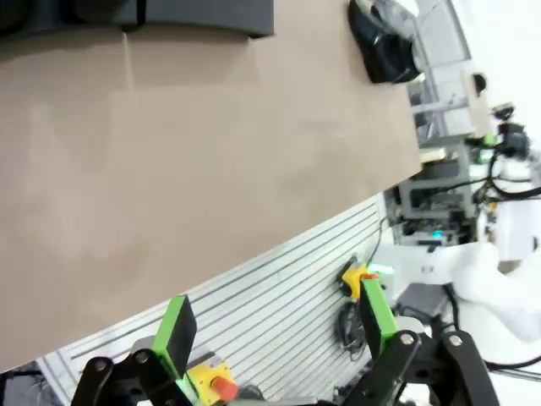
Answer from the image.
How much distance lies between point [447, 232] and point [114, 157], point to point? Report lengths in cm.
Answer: Approximately 286.2 centimetres.
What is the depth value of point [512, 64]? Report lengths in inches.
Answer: Roughly 104.6 inches.
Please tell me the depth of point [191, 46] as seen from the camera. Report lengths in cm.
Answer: It's roughly 40.0 centimetres from the lens.
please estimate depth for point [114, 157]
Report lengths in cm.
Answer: About 33.3 centimetres from the camera.
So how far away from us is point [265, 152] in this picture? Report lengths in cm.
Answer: It's roughly 49.2 centimetres from the lens.
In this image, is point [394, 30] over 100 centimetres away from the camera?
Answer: no
